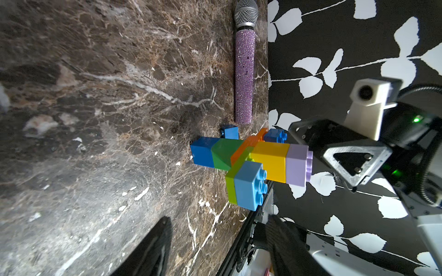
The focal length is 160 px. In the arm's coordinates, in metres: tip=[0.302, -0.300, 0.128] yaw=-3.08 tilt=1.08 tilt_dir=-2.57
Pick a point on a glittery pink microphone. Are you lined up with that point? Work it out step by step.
Glittery pink microphone: pixel (244, 71)
Where the gripper would land if it went straight down: (121, 187)
Gap right in the image: about 0.231 m
Gap up in the image: about 0.169 m
Image right, in the arm's axes = (cos(yaw), sin(yaw)) = (cos(-3.08), sin(-3.08)) = (-0.998, -0.062)
Image up, in the arm's axes = (-sin(yaw), cos(yaw)) = (0.062, -0.998)
Move = gap right * image right + gap up * image up = 0.231 * (-0.998, -0.062) + 0.169 * (0.062, -0.998) = (-0.220, -0.183) m
Target = tip + move = (0.302, -0.300) + (-0.220, -0.183) = (0.082, -0.483) m
Length of the move = sqrt((-0.220)^2 + (-0.183)^2) = 0.286 m
Lined up (within 0.02 m)? 0.286 >= 0.02, so no
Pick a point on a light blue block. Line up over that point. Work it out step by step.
Light blue block: pixel (251, 162)
Where the gripper would land if it went straight down: (121, 187)
Gap right in the image: about 0.081 m
Gap up in the image: about 0.020 m
Image right, in the arm's axes = (cos(yaw), sin(yaw)) = (cos(-3.08), sin(-3.08)) = (-0.998, -0.062)
Image up, in the arm's axes = (-sin(yaw), cos(yaw)) = (0.062, -0.998)
Move = gap right * image right + gap up * image up = 0.081 * (-0.998, -0.062) + 0.020 * (0.062, -0.998) = (-0.080, -0.025) m
Target = tip + move = (0.302, -0.300) + (-0.080, -0.025) = (0.222, -0.325) m
Length of the move = sqrt((-0.080)^2 + (-0.025)^2) = 0.084 m
Already lined up (within 0.02 m)? 0.084 >= 0.02, so no
